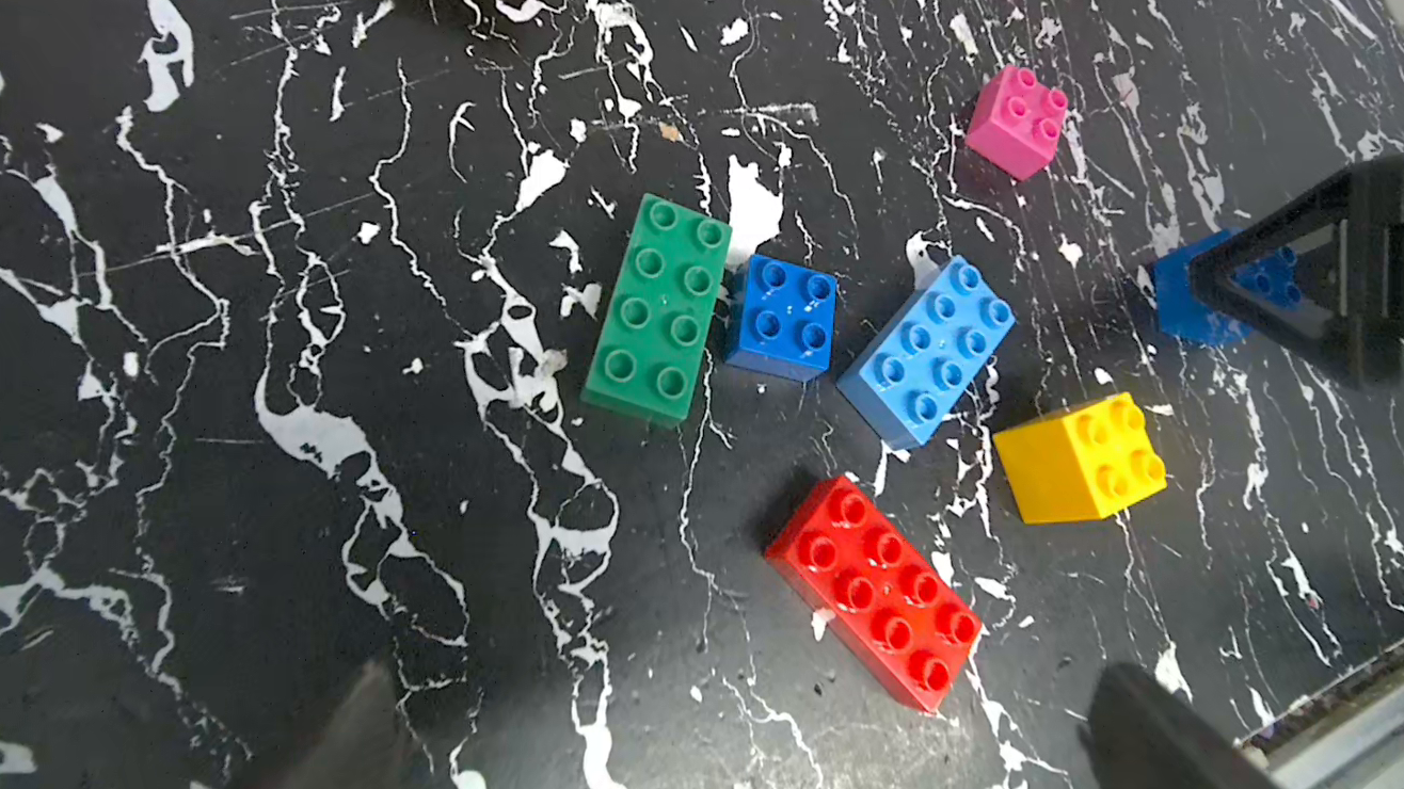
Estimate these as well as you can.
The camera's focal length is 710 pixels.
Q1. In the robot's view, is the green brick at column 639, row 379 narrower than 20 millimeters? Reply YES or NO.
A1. NO.

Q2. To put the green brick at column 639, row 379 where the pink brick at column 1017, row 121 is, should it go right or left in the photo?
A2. Right.

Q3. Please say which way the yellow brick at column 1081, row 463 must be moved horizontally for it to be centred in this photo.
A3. Left.

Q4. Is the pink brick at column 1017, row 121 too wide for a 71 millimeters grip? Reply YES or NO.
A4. NO.

